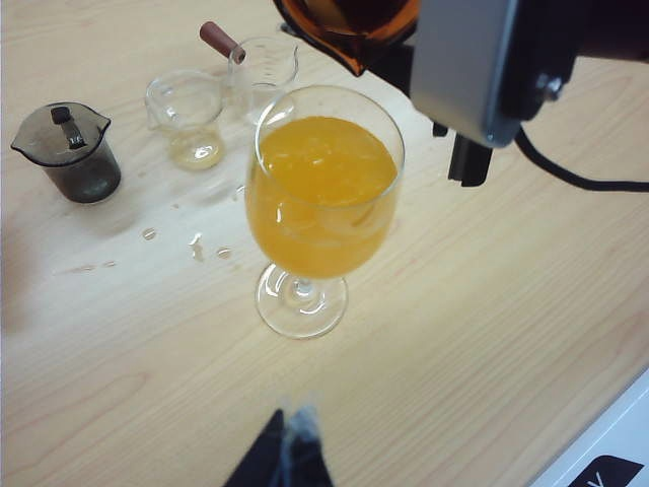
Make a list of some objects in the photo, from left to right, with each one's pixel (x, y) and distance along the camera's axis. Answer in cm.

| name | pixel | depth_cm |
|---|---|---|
| glass cup with handle | [264, 69] | 47.0 |
| wine glass | [327, 164] | 22.0 |

